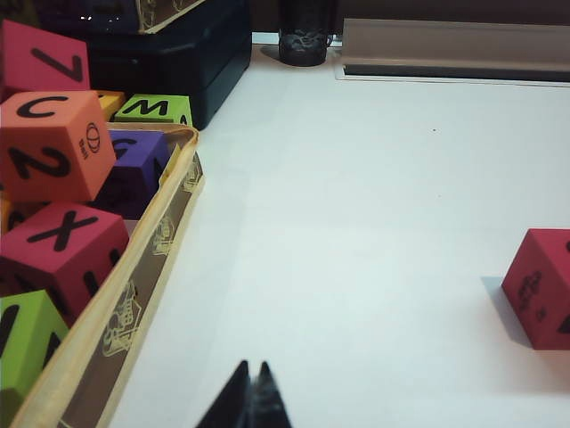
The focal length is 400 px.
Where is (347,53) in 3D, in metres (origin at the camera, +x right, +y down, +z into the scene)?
(0.089, -0.261, 0.657)

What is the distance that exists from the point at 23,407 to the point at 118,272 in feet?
0.264

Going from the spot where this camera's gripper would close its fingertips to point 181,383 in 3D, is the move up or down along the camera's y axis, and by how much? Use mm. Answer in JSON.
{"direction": "down", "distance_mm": 52}

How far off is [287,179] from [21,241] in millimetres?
216

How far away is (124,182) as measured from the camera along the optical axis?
11.96 inches

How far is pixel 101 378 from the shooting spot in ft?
0.648

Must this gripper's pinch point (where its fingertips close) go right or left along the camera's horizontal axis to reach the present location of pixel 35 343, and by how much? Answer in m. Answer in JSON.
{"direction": "left", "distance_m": 0.097}

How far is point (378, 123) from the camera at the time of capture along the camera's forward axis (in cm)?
46.9

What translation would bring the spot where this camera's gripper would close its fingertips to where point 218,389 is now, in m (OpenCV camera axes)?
(-0.030, 0.054, 0.120)

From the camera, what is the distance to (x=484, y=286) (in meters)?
0.273

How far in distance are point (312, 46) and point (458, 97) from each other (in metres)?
0.225

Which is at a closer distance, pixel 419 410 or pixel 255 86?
pixel 419 410

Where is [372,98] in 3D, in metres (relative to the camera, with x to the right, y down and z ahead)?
(0.104, -0.151, 0.525)

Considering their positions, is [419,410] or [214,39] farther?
[214,39]

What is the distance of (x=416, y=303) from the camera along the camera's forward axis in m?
0.261

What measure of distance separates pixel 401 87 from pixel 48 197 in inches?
18.20

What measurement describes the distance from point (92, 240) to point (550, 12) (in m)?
0.742

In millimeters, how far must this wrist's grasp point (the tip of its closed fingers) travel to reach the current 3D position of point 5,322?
136

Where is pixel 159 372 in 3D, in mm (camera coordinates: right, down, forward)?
(-72, 86, 221)

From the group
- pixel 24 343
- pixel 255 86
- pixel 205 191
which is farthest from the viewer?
pixel 255 86

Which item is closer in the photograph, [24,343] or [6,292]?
[24,343]

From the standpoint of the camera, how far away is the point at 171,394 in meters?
0.212

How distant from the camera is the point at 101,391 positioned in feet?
0.644

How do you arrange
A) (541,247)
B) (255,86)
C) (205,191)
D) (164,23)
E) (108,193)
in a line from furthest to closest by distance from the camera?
(255,86)
(164,23)
(205,191)
(108,193)
(541,247)

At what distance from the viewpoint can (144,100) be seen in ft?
1.256

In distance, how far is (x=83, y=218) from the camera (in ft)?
0.757

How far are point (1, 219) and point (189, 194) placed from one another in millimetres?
126
